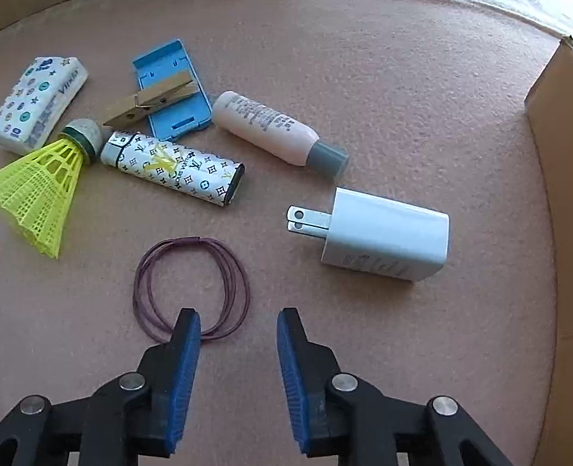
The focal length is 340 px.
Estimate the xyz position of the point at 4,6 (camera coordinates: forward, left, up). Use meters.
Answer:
(0.229, 0.334, 0.289)

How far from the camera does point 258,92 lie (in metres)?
0.180

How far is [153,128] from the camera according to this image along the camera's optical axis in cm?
17.2

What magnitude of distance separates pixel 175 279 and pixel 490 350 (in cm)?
15.6

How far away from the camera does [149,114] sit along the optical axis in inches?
6.89

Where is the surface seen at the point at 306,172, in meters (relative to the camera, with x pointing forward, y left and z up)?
(0.163, -0.010, 0.030)

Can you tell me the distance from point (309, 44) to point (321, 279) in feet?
0.484

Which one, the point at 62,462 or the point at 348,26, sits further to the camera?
the point at 348,26

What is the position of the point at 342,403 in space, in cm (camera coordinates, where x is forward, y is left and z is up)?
(7.4, -1.5, -4.1)

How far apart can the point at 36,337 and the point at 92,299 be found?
0.152 ft

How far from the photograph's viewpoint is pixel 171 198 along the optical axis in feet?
0.533

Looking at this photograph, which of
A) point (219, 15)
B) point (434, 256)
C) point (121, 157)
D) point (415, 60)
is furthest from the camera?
point (219, 15)

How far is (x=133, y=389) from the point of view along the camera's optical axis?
71mm

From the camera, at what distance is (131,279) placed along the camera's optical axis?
5.90 inches

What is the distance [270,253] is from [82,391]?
119 mm

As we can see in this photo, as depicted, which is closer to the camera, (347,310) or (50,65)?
(347,310)

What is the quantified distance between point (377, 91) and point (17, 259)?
239mm

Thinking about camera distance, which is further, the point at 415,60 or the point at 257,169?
the point at 415,60

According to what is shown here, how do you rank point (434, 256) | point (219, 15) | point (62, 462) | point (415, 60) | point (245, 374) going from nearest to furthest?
1. point (62, 462)
2. point (434, 256)
3. point (245, 374)
4. point (415, 60)
5. point (219, 15)

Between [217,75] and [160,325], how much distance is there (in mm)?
148

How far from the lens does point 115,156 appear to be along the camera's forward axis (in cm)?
16.1

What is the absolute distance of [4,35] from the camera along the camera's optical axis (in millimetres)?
251

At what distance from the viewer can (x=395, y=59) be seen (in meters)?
0.186
